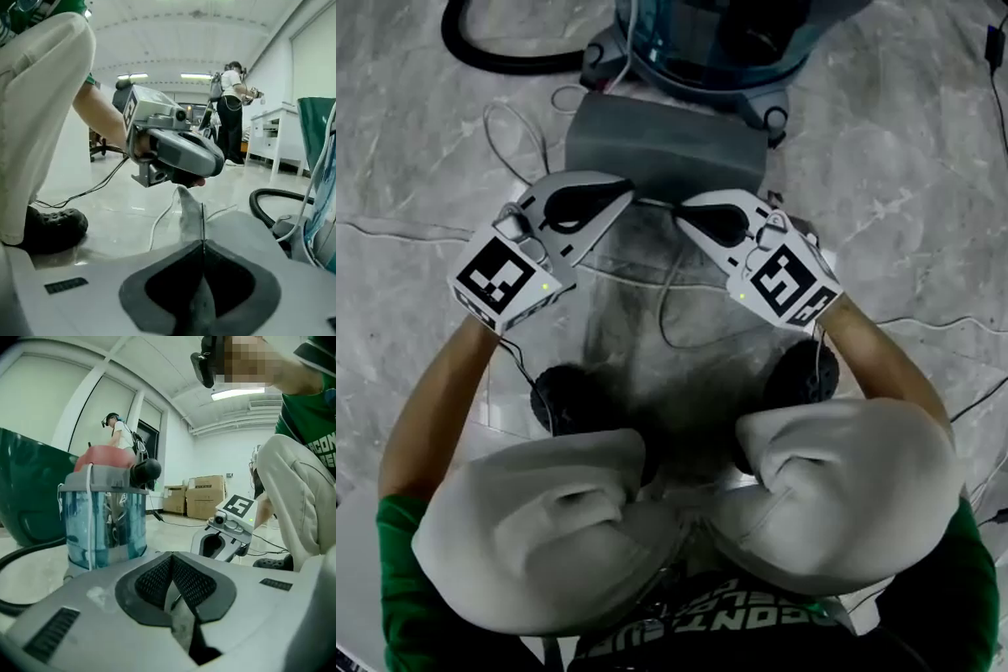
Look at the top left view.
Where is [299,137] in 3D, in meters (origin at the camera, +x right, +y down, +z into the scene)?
(1.455, -0.396, 1.002)

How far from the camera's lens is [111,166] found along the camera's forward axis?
123.3 cm

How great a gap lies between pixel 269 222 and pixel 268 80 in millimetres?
3221

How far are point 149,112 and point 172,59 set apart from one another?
15.863 feet

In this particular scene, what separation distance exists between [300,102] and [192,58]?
164.03 inches

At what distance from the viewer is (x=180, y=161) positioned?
14.8 centimetres

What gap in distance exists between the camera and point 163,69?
166.69 inches

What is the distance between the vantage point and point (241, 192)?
0.63 meters

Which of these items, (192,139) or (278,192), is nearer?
(192,139)

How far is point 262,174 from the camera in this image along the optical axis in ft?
3.45

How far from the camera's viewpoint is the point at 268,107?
80.83 inches

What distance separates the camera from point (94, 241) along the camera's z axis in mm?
316

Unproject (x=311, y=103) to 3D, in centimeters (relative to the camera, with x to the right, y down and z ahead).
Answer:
(74.7, -38.7, 40.2)

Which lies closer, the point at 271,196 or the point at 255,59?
the point at 271,196

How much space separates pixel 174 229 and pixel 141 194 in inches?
11.85

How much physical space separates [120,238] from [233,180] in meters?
0.80

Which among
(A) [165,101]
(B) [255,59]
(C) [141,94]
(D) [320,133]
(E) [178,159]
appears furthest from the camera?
(B) [255,59]

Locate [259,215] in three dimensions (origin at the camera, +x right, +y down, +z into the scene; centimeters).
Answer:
(30.9, 16.5, 36.1)

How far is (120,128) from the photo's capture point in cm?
28.8

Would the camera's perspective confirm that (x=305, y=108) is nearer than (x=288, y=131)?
Yes

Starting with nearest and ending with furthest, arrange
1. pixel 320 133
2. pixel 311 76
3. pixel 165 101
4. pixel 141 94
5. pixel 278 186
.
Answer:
1. pixel 141 94
2. pixel 165 101
3. pixel 320 133
4. pixel 278 186
5. pixel 311 76

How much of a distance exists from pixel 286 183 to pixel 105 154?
2292 mm

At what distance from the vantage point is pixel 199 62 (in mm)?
3562
